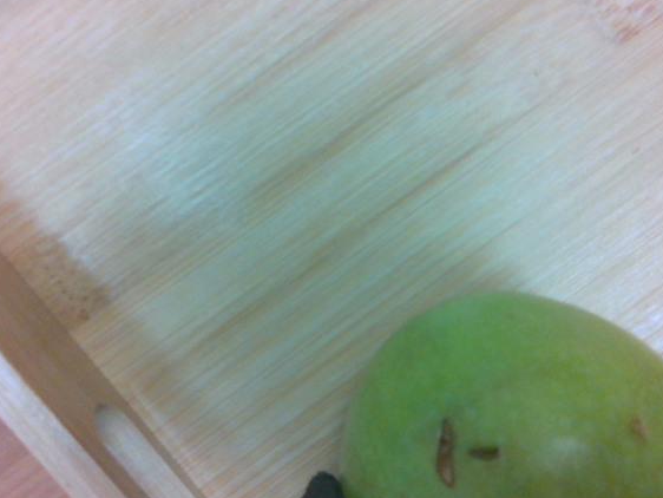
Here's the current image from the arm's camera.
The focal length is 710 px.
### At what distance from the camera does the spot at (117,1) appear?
15.0 centimeters from the camera.

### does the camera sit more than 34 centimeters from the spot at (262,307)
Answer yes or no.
no

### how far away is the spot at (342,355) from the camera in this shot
Maybe 16.0 centimeters.

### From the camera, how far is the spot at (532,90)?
The spot at (532,90) sits about 15.9 centimeters away.

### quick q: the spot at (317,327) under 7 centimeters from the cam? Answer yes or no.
no

